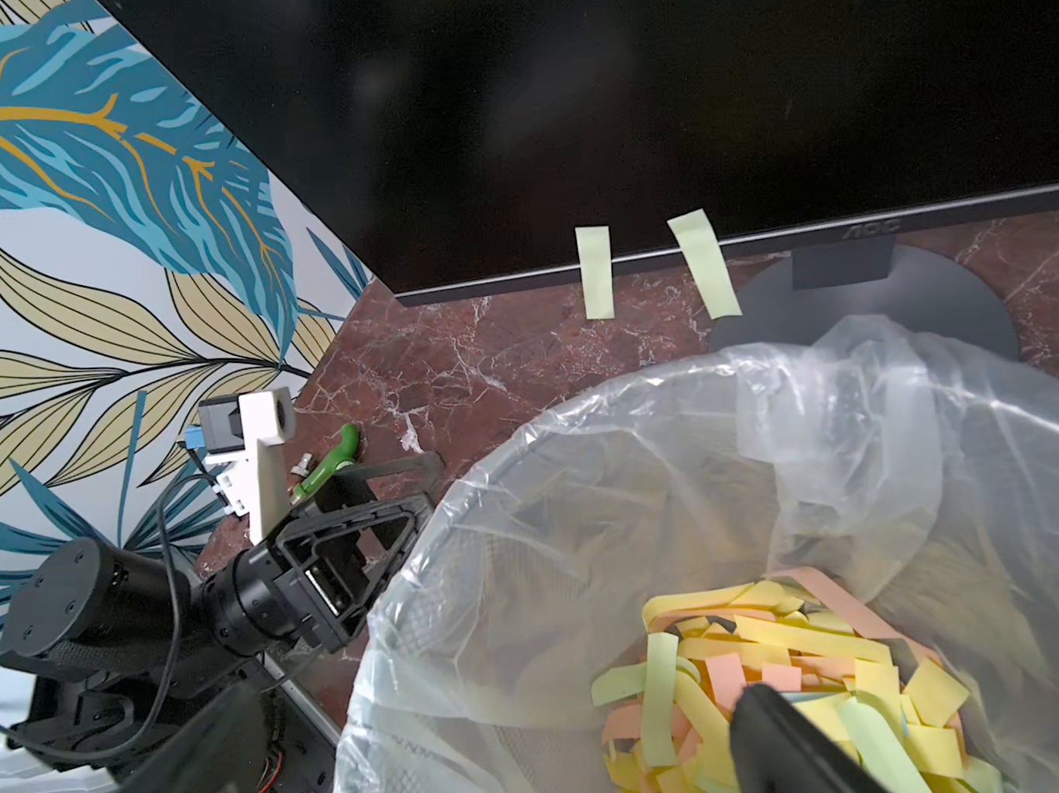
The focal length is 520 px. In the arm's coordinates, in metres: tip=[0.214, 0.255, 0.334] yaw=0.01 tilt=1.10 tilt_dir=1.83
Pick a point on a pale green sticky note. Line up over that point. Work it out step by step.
Pale green sticky note: pixel (592, 236)
Going straight down, the gripper lands at: (701, 761)
Gap right in the picture ≈ 0.007 m (measured parallel to the ground, though from here the point appears left of the landing spot)
Gap up in the picture ≈ 0.241 m
Picture right, in the arm's axes = (cos(yaw), sin(yaw)) = (cos(0.01), sin(0.01)) = (1.000, 0.010)
Picture up, in the arm's axes = (-sin(yaw), cos(yaw)) = (-0.010, 1.000)
Move = gap right · picture right + gap up · picture up = 0.007 · (1.000, 0.010) + 0.241 · (-0.010, 1.000) = (0.005, 0.241) m
Goal = tip + move = (0.214, 0.255) + (0.005, 0.241) = (0.219, 0.496) m
Length of the move = √(0.005² + 0.241²) = 0.241 m
Lined up before moving (within 0.02 m)? 0.241 ≥ 0.02, so no
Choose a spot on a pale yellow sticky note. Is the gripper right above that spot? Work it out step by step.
Pale yellow sticky note: pixel (689, 226)
Going straight down, the gripper lands at: (701, 761)
Gap right in the picture ≈ 0.060 m (measured parallel to the ground, though from here the point appears left of the landing spot)
Gap up in the picture ≈ 0.229 m
Picture right, in the arm's axes = (cos(yaw), sin(yaw)) = (cos(0.01), sin(0.01)) = (1.000, 0.010)
Picture up, in the arm's axes = (-sin(yaw), cos(yaw)) = (-0.010, 1.000)
Move = gap right · picture right + gap up · picture up = 0.060 · (1.000, 0.010) + 0.229 · (-0.010, 1.000) = (0.058, 0.230) m
Goal = tip + move = (0.214, 0.255) + (0.058, 0.230) = (0.272, 0.485) m
Length of the move = √(0.058² + 0.230²) = 0.237 m
Lined up (within 0.02 m)? 0.237 ≥ 0.02, so no
